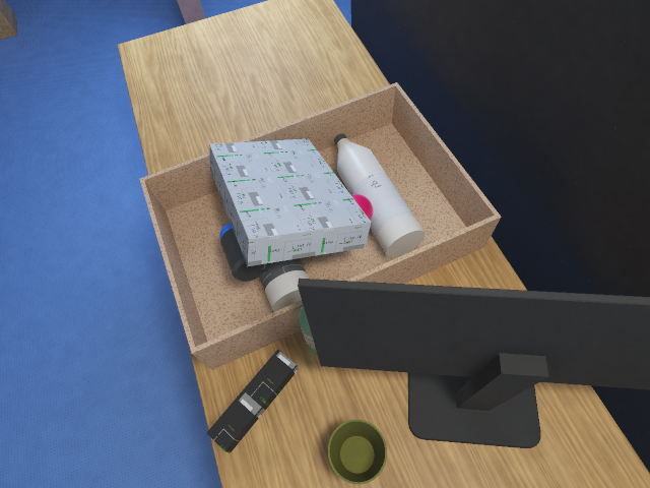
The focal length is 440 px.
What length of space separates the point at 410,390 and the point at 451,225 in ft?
1.19

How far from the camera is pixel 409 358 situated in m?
0.61

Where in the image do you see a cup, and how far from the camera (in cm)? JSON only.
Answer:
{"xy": [356, 451], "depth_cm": 75.3}

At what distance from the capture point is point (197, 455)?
143.9cm

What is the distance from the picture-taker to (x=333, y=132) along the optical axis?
3.411 feet

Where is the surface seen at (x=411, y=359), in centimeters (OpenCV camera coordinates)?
(12.0, 15.9, 61.3)

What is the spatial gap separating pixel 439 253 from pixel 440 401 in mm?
265

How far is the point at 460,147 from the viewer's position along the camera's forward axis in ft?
3.73

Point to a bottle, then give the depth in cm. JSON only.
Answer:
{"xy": [382, 198], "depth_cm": 89.1}

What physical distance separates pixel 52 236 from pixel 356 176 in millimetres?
1556

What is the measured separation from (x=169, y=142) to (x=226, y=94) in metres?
0.21

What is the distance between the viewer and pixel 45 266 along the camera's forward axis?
5.951 ft

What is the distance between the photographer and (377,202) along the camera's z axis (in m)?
0.89

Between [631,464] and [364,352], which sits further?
[631,464]

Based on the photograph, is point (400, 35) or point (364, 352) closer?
point (364, 352)

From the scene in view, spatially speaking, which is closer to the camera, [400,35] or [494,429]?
[494,429]

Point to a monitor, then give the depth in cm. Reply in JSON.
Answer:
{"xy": [479, 349], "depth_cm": 54.4}

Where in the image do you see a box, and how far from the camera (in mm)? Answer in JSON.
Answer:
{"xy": [285, 201], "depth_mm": 772}

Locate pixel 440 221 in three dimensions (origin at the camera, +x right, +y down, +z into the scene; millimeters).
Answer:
(249, -49, 959)

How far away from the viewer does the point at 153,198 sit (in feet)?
3.06

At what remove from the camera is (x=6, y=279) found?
1797mm
